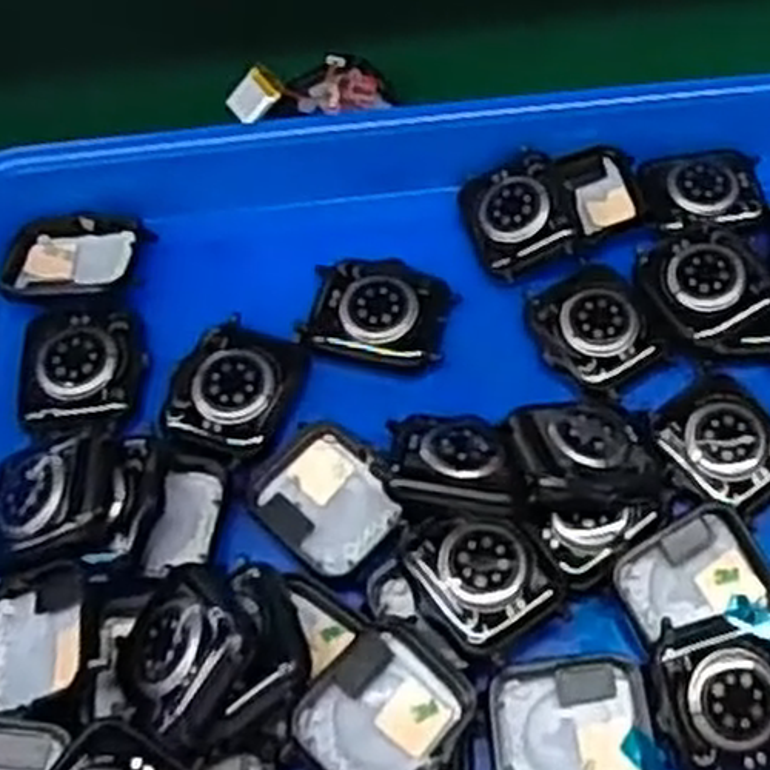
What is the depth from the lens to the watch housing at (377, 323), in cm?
37.4
